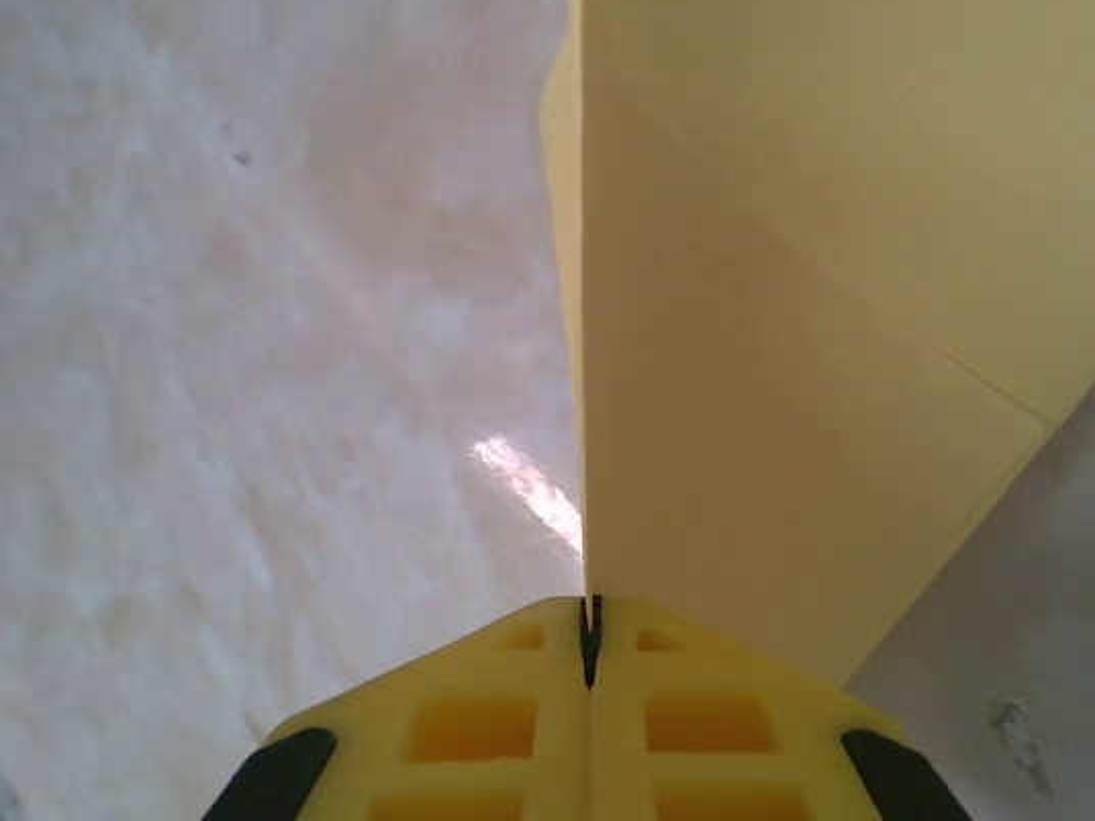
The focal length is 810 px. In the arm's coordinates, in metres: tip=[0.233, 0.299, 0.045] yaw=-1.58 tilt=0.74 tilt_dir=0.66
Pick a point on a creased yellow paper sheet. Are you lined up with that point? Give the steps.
Creased yellow paper sheet: pixel (895, 127)
Where the gripper would land if lowered vertically: (698, 592)
Offset right in the picture ≈ 0.031 m
Offset up in the picture ≈ 0.066 m
Picture right, in the arm's axes = (cos(yaw), sin(yaw)) = (cos(-1.58), sin(-1.58)) = (-0.009, -1.000)
Picture up, in the arm's axes = (-sin(yaw), cos(yaw)) = (1.000, -0.009)
Move = offset right · picture right + offset up · picture up = 0.031 · (-0.009, -1.000) + 0.066 · (1.000, -0.009) = (0.066, -0.032) m
Goal = tip + move = (0.233, 0.299) + (0.066, -0.032) = (0.299, 0.267) m
Distance to move = √(0.066² + (-0.032)²) = 0.073 m
Lined up (within 0.02 m)? 0.073 ≥ 0.02, so no
